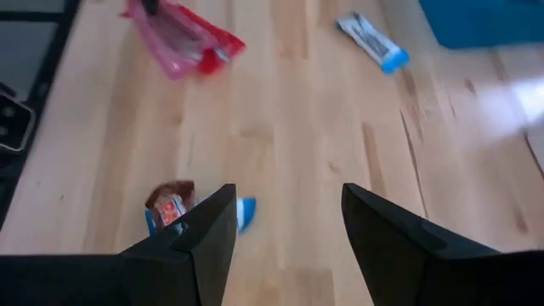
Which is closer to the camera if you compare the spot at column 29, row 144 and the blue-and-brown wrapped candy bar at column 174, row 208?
The blue-and-brown wrapped candy bar at column 174, row 208.
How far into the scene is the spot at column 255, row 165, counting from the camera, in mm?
Around 257 millimeters.
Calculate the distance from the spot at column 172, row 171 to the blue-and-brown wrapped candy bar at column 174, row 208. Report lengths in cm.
Around 5.7 centimeters.
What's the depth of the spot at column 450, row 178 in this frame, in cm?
Around 25.6 centimeters.
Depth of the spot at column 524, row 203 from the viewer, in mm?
Around 247 millimeters.
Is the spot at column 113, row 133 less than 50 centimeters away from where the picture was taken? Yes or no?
Yes.
